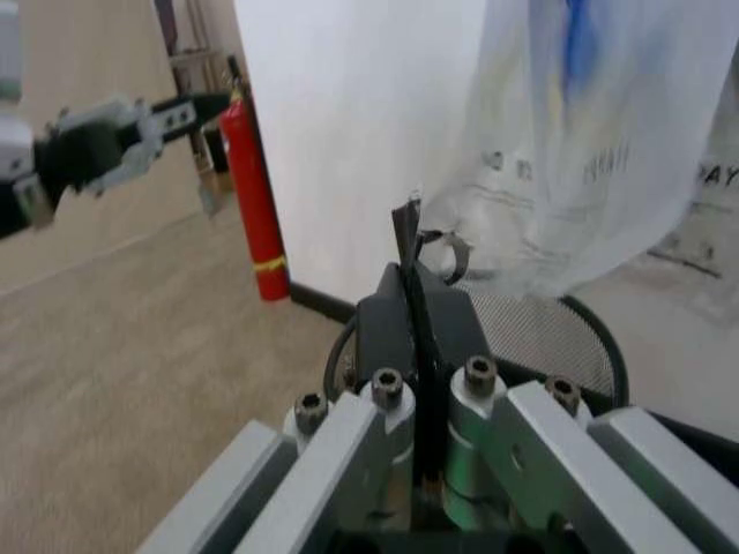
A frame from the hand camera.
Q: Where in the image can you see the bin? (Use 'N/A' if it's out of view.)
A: (543,335)
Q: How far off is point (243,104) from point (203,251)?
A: The 3D distance between point (203,251) and point (243,104) comes to 76.4 cm.
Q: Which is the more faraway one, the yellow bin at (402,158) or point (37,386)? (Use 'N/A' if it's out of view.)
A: N/A
